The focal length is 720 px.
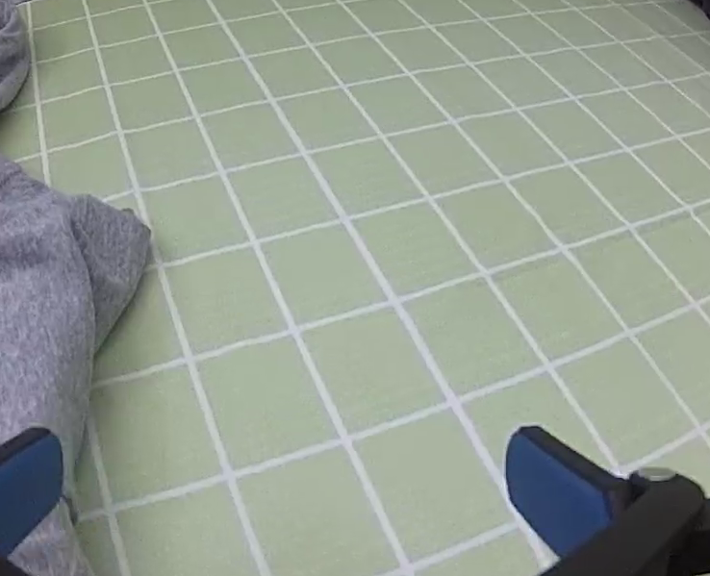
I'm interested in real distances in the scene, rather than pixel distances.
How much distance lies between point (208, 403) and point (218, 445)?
1.7 centimetres

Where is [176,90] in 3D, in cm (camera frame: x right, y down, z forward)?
(-9.1, -10.1, 35.0)

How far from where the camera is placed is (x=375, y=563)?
196mm

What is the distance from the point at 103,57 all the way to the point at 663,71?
13.02 inches

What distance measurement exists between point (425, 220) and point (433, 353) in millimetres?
67

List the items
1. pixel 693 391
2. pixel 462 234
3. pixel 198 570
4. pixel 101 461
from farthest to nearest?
pixel 462 234, pixel 693 391, pixel 101 461, pixel 198 570

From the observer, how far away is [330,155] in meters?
0.32

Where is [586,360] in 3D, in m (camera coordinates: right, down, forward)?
(0.083, 0.026, 0.248)

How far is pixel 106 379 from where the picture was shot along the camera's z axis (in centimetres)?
23.2

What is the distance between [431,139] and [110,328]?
17.3cm

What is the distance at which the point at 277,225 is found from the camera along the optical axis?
287mm

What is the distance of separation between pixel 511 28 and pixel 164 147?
228mm

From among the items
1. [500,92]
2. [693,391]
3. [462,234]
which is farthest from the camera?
[500,92]

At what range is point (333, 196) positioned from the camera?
0.30 meters

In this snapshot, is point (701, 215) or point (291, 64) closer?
point (701, 215)

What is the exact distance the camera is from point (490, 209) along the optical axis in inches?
11.78

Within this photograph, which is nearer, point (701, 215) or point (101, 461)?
point (101, 461)

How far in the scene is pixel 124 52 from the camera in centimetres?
37.5

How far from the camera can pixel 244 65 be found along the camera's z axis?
0.37 metres

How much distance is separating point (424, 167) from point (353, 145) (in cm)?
3.5

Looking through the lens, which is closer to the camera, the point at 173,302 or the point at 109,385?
the point at 109,385

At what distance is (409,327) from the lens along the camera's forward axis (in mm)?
255

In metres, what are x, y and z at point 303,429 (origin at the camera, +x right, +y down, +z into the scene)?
(-0.016, 0.045, 0.225)
